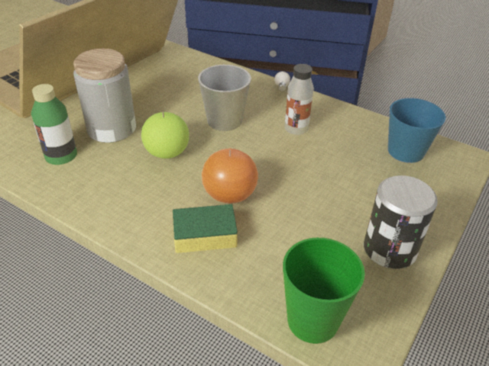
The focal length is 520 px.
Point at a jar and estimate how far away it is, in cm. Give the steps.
Location: (105, 94)
Endpoints: (96, 48), (114, 141)
Size in pixels = √((114 − 96)² + (141 − 48)²) = 95 px
Actual size ≈ 15.4 cm
Distance = focal length × actual size / size in pixels = 520 × 15.4 / 95 = 84.3 cm
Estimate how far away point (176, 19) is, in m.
2.686
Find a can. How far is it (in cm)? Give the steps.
Location: (399, 221)
Endpoints: (381, 266), (414, 178)
Size in pixels = √((414 − 381)² + (266 − 178)²) = 94 px
Actual size ≈ 12.6 cm
Distance = focal length × actual size / size in pixels = 520 × 12.6 / 94 = 69.7 cm
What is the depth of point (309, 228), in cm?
74.9
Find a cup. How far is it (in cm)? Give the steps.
Location: (409, 137)
Endpoints: (395, 158), (424, 100)
Size in pixels = √((424 − 395)² + (158 − 100)²) = 65 px
Actual size ≈ 10.9 cm
Distance = focal length × actual size / size in pixels = 520 × 10.9 / 65 = 87.2 cm
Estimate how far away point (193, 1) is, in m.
1.725
